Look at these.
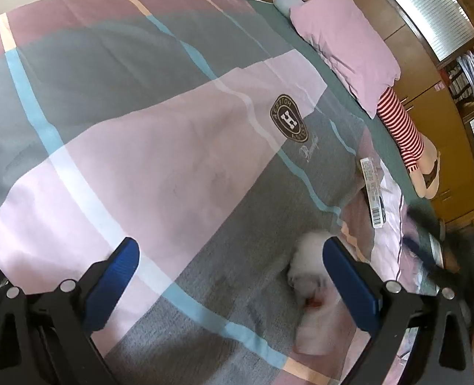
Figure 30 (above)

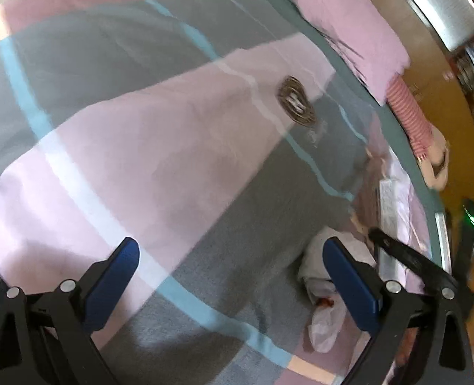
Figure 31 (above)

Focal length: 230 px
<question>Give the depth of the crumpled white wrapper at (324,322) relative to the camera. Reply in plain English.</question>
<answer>The camera depth at the crumpled white wrapper at (324,322) is 19.8cm.</answer>
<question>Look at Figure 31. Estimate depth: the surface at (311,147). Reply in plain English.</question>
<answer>The estimated depth of the surface at (311,147) from the camera is 27.7cm.</answer>
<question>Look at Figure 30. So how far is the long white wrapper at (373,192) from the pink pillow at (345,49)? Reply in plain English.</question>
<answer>The long white wrapper at (373,192) and the pink pillow at (345,49) are 56.1cm apart.</answer>
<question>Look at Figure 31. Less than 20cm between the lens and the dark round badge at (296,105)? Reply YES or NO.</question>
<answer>NO</answer>
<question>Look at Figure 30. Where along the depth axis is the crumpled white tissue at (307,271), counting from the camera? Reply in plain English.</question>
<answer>Relative to the camera, the crumpled white tissue at (307,271) sits at a depth of 20.2cm.</answer>
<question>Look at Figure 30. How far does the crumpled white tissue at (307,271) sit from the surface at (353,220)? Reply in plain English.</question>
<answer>The surface at (353,220) and the crumpled white tissue at (307,271) are 17.6cm apart.</answer>
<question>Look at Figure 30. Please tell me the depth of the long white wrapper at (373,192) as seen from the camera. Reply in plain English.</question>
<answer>The camera sees the long white wrapper at (373,192) at a depth of 37.2cm.</answer>
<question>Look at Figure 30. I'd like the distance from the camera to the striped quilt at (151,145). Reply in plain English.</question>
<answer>Relative to the camera, the striped quilt at (151,145) sits at a depth of 17.6cm.</answer>
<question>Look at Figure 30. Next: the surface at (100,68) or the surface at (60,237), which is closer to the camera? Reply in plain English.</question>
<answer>For the surface at (100,68) versus the surface at (60,237), closer to the camera is the surface at (60,237).</answer>
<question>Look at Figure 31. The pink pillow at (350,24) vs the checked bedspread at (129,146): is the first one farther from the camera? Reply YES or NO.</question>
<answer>YES</answer>
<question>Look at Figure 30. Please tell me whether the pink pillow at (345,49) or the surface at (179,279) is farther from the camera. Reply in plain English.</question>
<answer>Between the pink pillow at (345,49) and the surface at (179,279), the one lying at greater depth is the pink pillow at (345,49).</answer>
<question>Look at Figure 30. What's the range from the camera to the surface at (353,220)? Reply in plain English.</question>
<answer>The camera's distance to the surface at (353,220) comes out to 32.9cm.</answer>
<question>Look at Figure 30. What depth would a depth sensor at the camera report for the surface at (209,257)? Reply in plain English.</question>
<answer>Measured from the camera, the surface at (209,257) is 17.3cm away.</answer>
